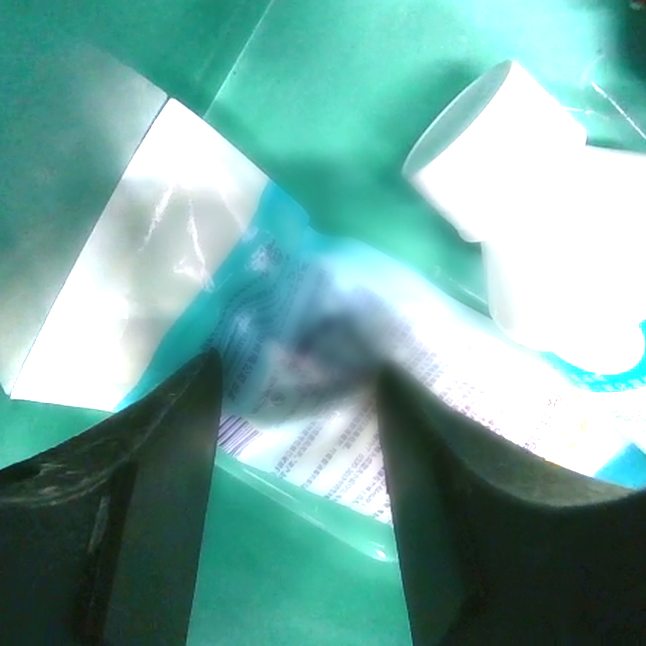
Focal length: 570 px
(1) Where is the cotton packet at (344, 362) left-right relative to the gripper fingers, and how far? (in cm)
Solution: Right 1.2 centimetres.
